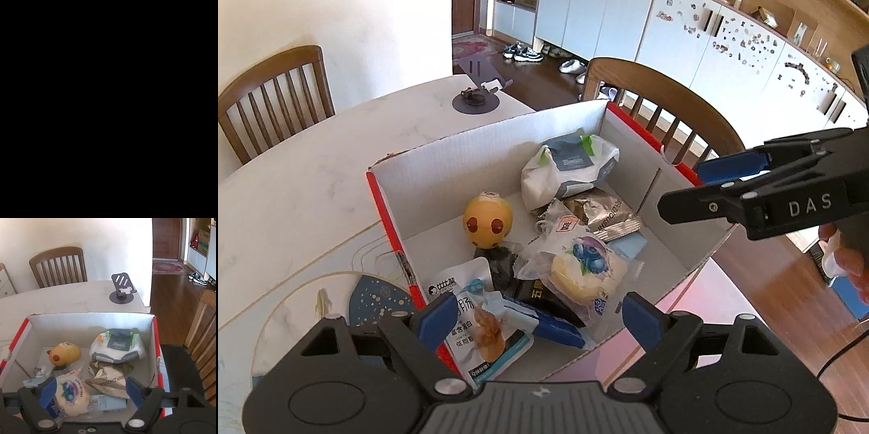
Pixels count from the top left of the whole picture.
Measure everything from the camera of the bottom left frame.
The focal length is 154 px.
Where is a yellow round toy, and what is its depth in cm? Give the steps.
Location: (64, 354)
Edges: (59, 343), (69, 364)
Apparent size = √((69 − 59)² + (364 − 343)²) = 23 px
Actual size ≈ 4.9 cm
Distance = focal length × actual size / apparent size = 154 × 4.9 / 23 = 32.8 cm
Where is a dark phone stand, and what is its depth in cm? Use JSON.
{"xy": [123, 290], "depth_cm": 44.4}
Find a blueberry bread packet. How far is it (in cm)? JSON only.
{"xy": [72, 398], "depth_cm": 23.5}
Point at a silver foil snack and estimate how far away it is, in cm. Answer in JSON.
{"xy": [109, 380], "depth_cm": 26.1}
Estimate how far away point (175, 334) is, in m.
1.300
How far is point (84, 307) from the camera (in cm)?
49.4
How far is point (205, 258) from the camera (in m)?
1.580
